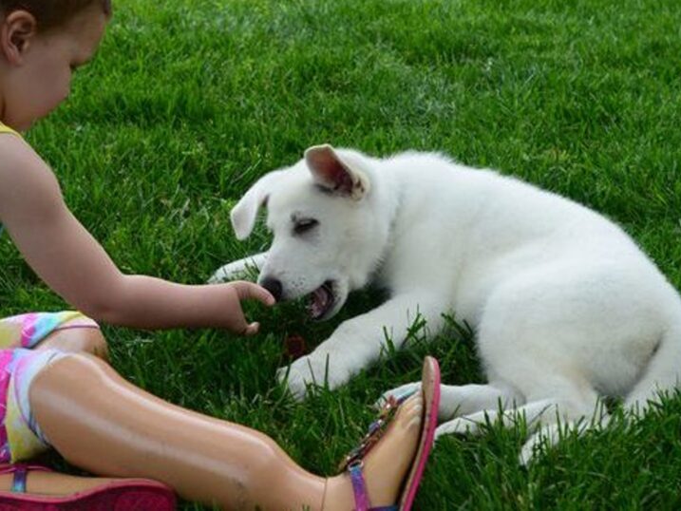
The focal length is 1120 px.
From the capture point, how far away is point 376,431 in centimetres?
257

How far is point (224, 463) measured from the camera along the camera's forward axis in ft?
7.79

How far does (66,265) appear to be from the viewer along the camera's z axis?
2.57 meters

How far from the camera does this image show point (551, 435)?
8.82ft

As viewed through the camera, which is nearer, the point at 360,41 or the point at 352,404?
the point at 352,404

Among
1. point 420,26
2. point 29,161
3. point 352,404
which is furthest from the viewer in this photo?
point 420,26

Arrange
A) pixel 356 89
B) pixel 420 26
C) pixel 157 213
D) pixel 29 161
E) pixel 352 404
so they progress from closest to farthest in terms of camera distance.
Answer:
pixel 29 161 < pixel 352 404 < pixel 157 213 < pixel 356 89 < pixel 420 26

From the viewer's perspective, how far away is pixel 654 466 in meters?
2.63

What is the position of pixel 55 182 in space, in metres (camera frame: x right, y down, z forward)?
(-0.64, -0.16, 2.52)

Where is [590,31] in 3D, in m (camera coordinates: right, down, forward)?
(1.49, -1.34, 6.69)

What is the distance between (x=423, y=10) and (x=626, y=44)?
1.34m

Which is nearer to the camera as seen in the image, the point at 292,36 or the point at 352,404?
the point at 352,404

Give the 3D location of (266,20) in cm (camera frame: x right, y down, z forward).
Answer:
(-44, -139, 661)

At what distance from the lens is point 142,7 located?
6740mm

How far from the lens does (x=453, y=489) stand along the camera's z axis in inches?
99.3

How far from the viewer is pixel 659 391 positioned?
288 cm

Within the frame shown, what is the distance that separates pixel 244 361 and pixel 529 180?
1827 mm

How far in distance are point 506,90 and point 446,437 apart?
10.3 ft

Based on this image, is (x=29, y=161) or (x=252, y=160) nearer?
(x=29, y=161)

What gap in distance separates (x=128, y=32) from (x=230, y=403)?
11.9 ft

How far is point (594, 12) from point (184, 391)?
16.8 feet

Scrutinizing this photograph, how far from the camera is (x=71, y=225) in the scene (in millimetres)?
2547

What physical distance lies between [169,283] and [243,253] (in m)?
1.16
